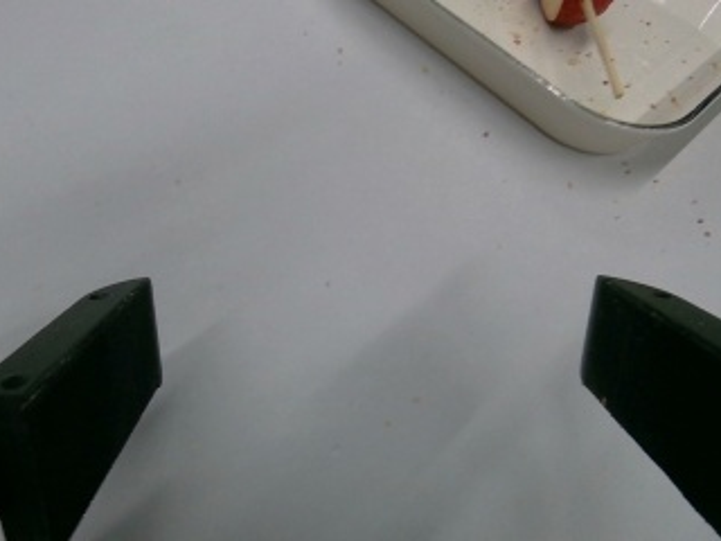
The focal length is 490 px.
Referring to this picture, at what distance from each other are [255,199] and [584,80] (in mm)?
128

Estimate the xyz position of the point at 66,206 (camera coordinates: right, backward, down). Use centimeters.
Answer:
(-7.7, -12.1, -1.7)

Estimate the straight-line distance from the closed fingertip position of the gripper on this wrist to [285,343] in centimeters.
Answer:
2.2

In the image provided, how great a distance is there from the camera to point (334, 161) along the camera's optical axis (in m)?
0.145

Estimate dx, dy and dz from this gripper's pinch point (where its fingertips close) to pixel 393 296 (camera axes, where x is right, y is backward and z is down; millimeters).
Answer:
(7, -14, 0)

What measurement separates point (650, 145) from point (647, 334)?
0.396 ft

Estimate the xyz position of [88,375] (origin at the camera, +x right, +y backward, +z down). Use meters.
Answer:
(-0.039, -0.066, 0.015)

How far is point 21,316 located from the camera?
10.6 cm

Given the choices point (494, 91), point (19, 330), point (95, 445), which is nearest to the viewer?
point (95, 445)

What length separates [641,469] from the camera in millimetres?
118

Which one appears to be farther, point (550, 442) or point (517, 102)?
point (517, 102)

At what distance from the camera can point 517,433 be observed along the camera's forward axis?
0.116 metres

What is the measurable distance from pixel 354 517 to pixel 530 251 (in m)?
0.086

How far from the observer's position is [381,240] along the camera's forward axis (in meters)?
0.135

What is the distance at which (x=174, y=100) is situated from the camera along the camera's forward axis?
0.145 m

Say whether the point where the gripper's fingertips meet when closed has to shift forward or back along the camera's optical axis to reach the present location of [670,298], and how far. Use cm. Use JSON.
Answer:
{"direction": "back", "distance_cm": 2.9}

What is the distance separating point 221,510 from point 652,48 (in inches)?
8.69

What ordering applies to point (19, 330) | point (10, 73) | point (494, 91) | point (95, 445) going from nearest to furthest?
point (95, 445) → point (19, 330) → point (10, 73) → point (494, 91)

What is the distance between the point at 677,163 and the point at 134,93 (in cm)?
17.9

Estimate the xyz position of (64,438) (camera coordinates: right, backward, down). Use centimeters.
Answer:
(-3.9, -6.1, 2.2)

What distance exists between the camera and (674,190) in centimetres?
16.6

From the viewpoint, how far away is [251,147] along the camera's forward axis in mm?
142

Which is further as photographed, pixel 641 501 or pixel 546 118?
pixel 546 118

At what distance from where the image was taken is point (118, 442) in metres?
0.075

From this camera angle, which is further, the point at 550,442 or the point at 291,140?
the point at 291,140

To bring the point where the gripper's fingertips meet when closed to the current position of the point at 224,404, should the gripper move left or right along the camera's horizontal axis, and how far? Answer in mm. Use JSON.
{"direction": "left", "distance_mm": 31}

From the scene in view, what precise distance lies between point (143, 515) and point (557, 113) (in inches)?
6.07
